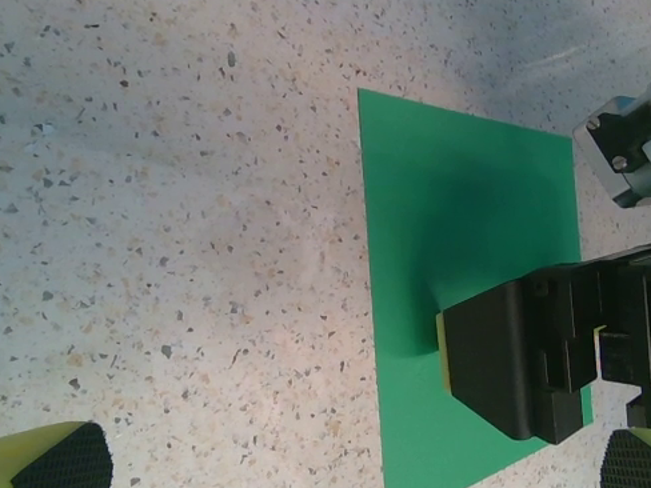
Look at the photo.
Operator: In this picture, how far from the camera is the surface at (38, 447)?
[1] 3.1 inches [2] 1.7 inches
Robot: 1
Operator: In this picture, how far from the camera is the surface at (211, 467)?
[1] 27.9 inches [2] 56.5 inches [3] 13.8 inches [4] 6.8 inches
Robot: 4
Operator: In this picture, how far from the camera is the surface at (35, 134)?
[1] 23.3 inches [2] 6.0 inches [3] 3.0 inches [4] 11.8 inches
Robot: 2
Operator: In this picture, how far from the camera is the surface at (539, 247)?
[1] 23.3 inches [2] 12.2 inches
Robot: 2
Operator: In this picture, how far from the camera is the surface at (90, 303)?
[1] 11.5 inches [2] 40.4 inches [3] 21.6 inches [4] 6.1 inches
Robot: 4
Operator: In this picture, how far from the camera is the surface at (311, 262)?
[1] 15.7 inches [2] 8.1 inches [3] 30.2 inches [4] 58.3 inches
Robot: 2
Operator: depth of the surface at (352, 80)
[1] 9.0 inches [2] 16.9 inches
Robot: 1
